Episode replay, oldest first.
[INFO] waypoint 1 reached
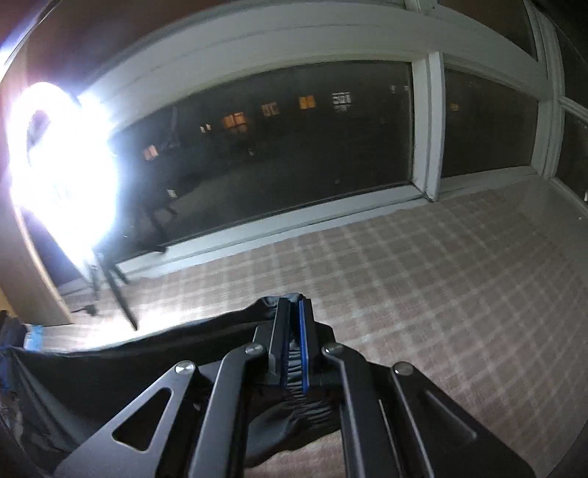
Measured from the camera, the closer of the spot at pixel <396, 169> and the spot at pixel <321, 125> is the spot at pixel <321, 125>.
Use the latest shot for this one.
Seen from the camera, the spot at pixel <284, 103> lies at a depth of 13.7 inches.
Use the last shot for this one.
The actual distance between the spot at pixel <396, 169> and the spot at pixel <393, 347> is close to 15.9 inches.
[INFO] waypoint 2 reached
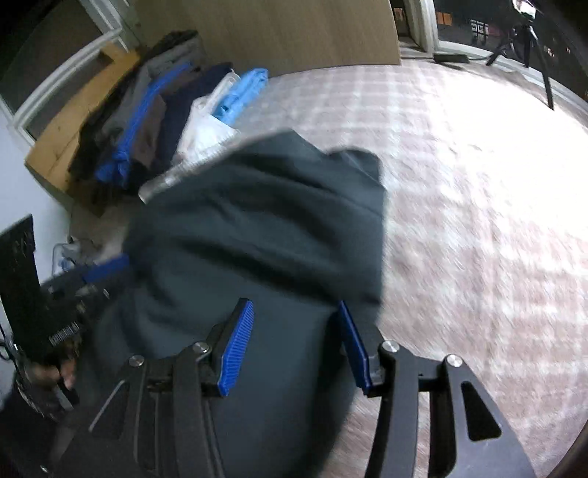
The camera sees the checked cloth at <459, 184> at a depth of 5.8 inches.
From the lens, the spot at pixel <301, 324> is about 4.6 inches away.
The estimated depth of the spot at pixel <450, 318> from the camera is 4.3 inches.
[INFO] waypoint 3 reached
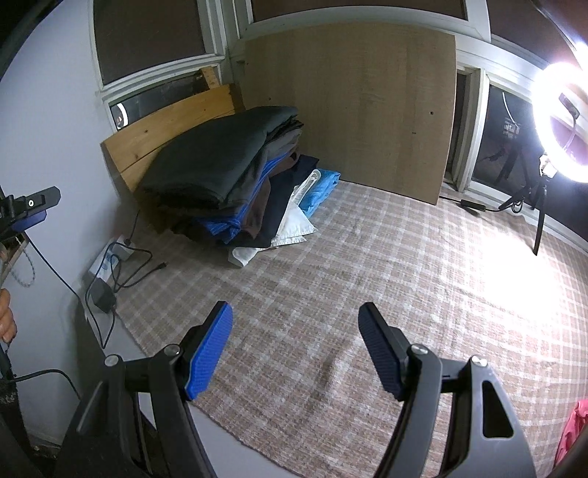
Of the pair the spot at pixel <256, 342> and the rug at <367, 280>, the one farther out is the rug at <367, 280>.
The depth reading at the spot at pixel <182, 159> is 14.9 inches.
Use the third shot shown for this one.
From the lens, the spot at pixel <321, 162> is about 22.1 inches away.
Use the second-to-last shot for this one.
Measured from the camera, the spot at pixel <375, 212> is 5.2 inches away.
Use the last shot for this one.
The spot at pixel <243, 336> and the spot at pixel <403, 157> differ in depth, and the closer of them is the spot at pixel <243, 336>.
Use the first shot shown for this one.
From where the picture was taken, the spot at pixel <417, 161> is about 17.8 inches away.
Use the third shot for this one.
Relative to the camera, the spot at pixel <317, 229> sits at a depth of 16.5 inches.
